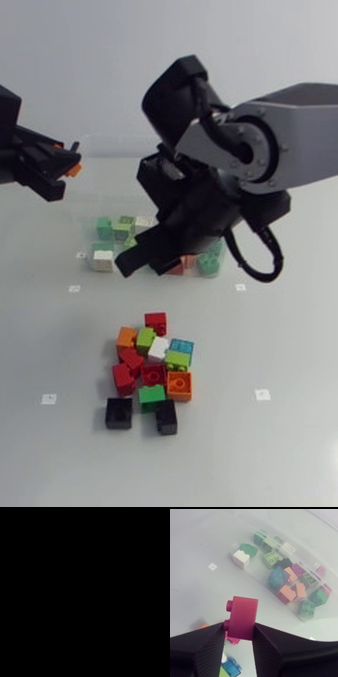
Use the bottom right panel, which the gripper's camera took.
Of point (238, 522) and point (198, 549), the camera is farther from point (198, 549).
Weighing point (295, 531) against point (320, 597) for camera distance, the nearer is point (320, 597).
Point (285, 610) is at a depth of 279 millimeters.
Measured from the camera, point (313, 581) is 160 millimeters away.
Point (200, 551) has a depth from the camera of 310 millimeters.
A string stretched from point (295, 531) to point (285, 610) would measure 188 millimeters.
